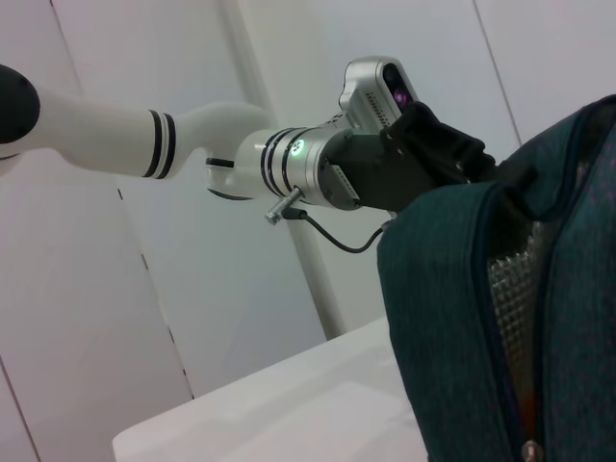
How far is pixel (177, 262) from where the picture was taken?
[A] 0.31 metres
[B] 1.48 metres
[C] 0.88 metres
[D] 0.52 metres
B
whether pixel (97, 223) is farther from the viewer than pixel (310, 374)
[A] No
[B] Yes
B
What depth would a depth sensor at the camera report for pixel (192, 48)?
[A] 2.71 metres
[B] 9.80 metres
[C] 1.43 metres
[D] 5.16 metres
C
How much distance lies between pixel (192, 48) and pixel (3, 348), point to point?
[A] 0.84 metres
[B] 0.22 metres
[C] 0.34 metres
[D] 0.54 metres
A
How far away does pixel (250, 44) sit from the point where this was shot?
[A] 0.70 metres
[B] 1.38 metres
B
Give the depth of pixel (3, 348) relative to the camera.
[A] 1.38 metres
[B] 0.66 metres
A
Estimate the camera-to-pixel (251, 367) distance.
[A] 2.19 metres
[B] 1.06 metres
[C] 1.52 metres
C
